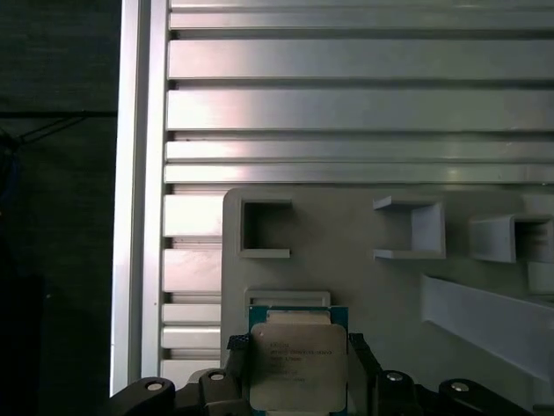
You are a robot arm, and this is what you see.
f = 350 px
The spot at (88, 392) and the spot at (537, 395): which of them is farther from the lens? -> The spot at (88, 392)
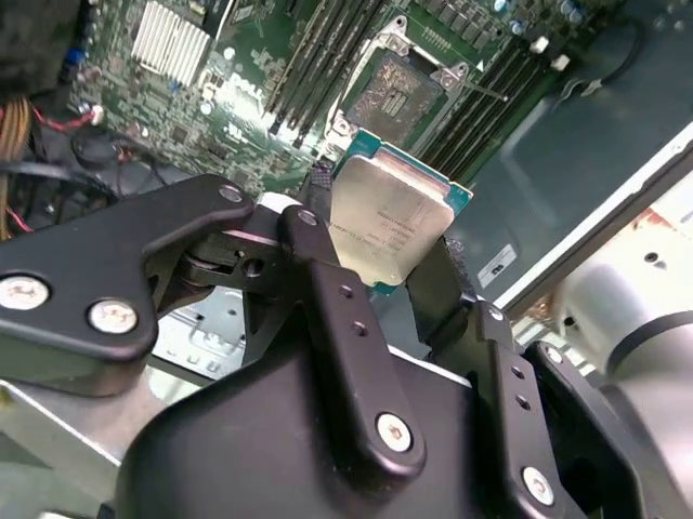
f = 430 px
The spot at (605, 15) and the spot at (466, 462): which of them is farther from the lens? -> The spot at (605, 15)
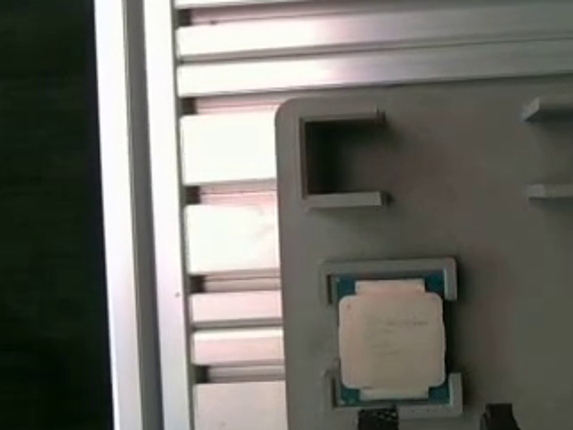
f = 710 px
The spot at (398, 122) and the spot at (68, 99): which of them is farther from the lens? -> The spot at (68, 99)
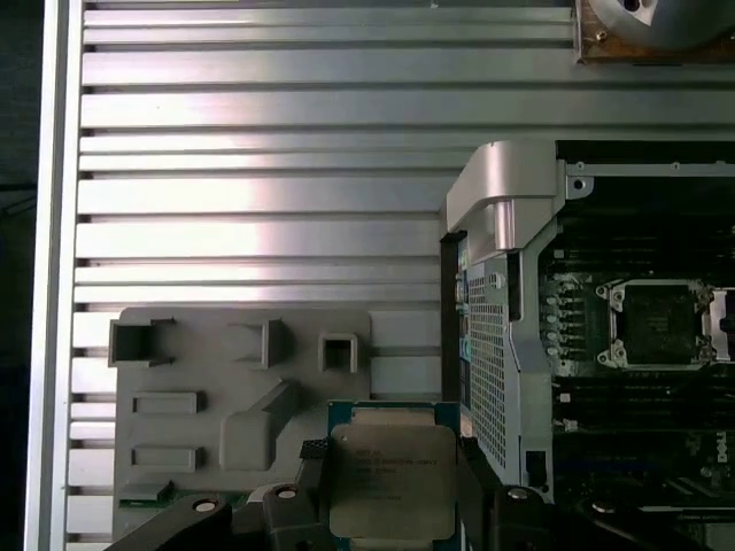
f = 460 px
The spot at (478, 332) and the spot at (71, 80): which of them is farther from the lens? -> The spot at (71, 80)
